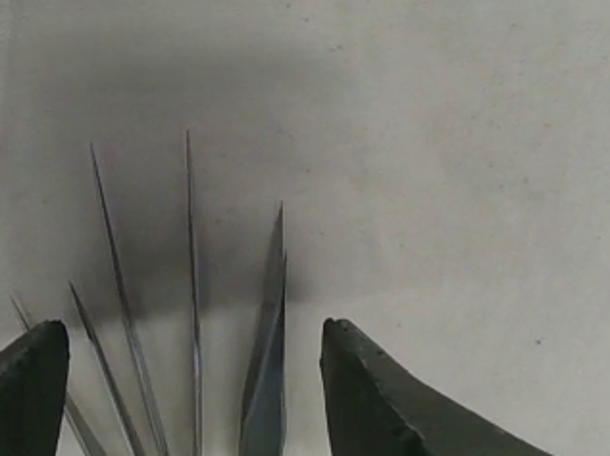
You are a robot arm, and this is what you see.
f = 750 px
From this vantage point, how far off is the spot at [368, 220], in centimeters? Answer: 15.6 centimeters.
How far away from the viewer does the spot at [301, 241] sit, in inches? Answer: 6.1 inches.
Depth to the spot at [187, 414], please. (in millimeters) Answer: 176 millimeters.
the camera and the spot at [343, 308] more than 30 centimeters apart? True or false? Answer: False.
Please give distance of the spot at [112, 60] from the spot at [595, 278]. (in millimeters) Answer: 119 millimeters.
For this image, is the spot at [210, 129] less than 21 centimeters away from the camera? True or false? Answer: True.
